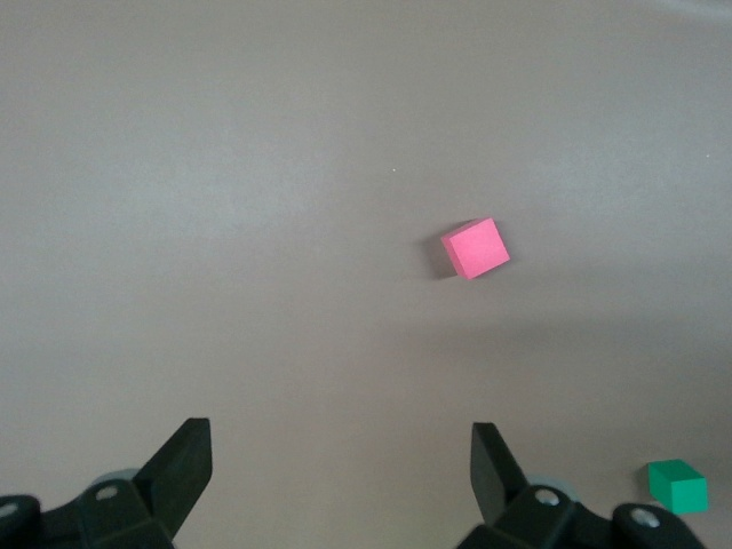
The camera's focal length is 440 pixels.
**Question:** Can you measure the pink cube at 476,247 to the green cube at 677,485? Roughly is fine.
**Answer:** 0.44m.

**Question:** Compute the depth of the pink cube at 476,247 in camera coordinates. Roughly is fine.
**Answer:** 0.56m.

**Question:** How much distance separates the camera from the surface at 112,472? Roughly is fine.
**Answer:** 0.65m.

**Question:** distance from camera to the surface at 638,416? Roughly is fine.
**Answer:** 0.65m.

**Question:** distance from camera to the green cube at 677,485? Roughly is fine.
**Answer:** 0.61m.

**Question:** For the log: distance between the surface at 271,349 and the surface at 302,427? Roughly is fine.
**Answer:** 0.12m.

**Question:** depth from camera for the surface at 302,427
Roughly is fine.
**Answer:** 0.65m.

